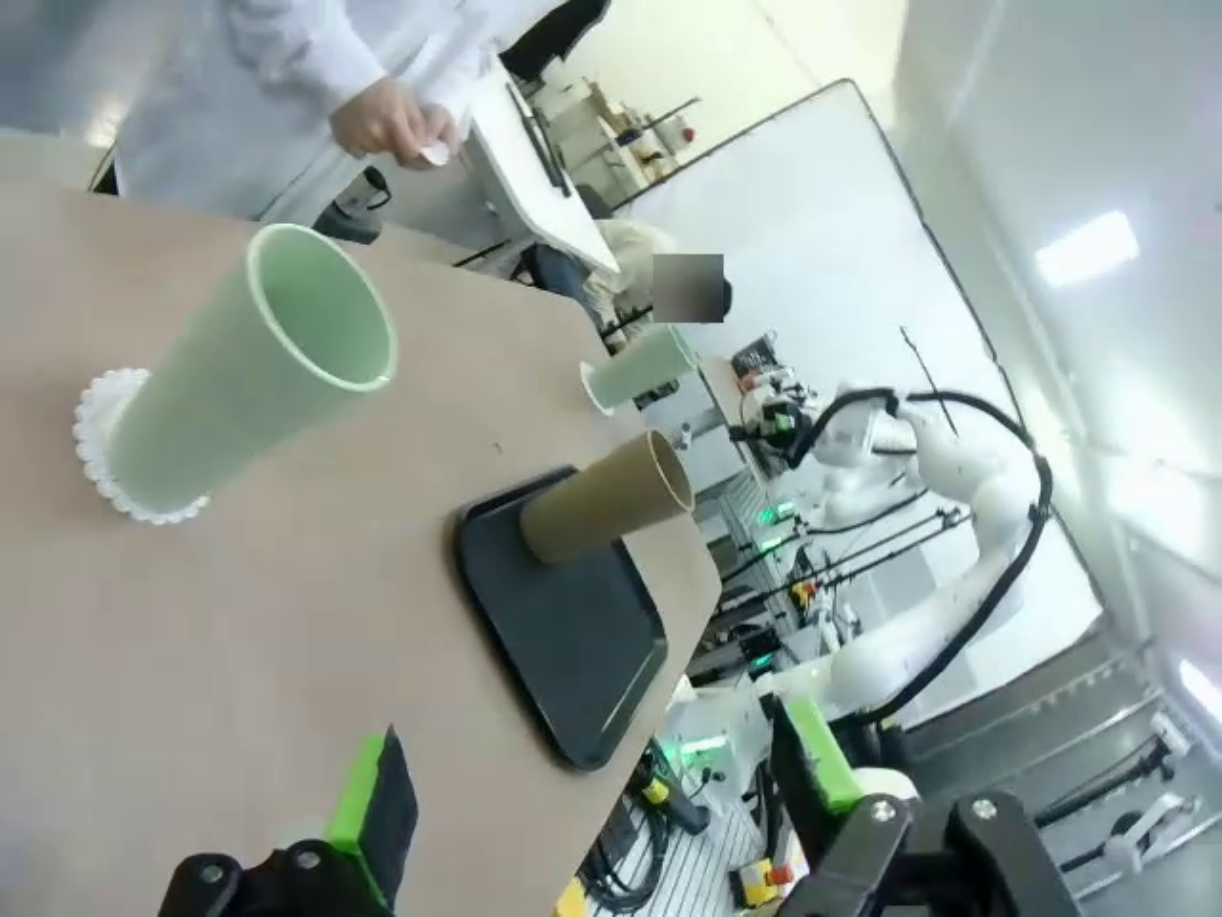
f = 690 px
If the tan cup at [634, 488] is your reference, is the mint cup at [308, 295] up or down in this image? up
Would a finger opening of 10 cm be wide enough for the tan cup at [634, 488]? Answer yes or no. yes
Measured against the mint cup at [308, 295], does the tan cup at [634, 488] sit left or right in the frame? right
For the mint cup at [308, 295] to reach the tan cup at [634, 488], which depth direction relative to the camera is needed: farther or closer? farther
